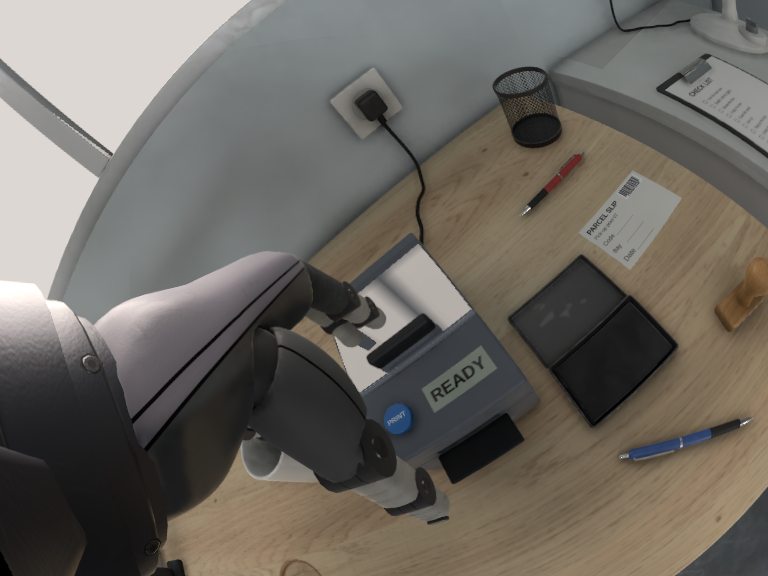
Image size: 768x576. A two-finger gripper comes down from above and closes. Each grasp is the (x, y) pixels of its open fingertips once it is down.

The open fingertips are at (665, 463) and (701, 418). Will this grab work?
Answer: No

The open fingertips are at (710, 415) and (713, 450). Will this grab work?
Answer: Yes

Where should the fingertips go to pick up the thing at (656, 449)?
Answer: [[686, 407], [687, 472]]

